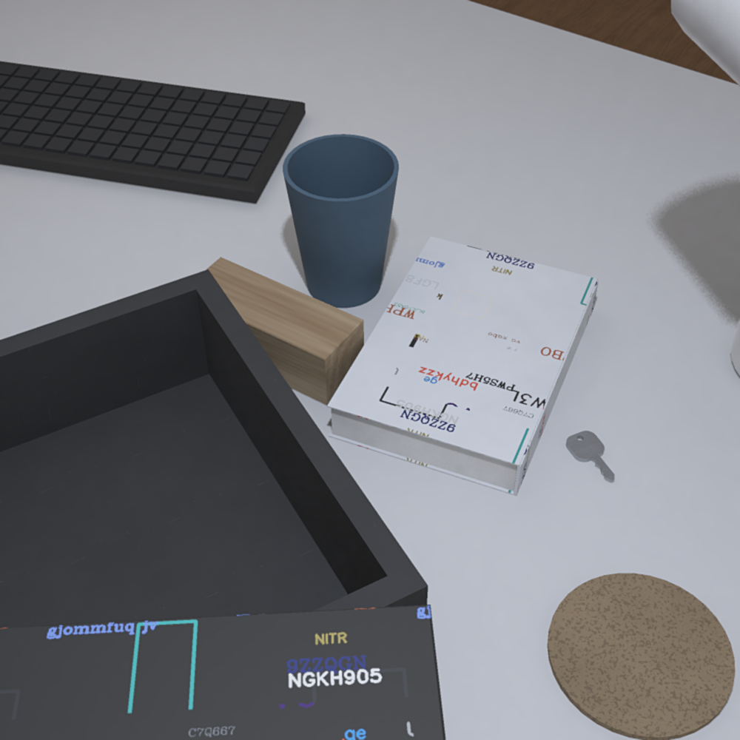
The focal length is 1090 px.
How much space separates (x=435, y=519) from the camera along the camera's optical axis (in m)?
0.625

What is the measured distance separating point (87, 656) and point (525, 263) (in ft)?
1.598

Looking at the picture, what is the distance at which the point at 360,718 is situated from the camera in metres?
0.308

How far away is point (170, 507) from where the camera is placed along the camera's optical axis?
2.061ft

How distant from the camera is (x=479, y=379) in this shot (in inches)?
26.18

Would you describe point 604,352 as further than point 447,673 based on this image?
Yes

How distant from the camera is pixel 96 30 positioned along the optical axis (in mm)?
1029

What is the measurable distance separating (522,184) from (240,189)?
0.219 meters

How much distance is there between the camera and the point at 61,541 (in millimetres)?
612

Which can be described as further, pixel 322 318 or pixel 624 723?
pixel 322 318

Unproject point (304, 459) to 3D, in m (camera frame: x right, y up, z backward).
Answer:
(-0.034, -0.046, -0.568)

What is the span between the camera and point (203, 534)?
61.5 cm

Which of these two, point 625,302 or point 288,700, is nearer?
point 288,700

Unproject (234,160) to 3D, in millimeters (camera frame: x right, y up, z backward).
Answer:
(-106, 164, -854)

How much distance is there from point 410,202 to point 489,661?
1.291 feet

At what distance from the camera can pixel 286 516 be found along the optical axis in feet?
2.045

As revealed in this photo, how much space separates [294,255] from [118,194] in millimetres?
160
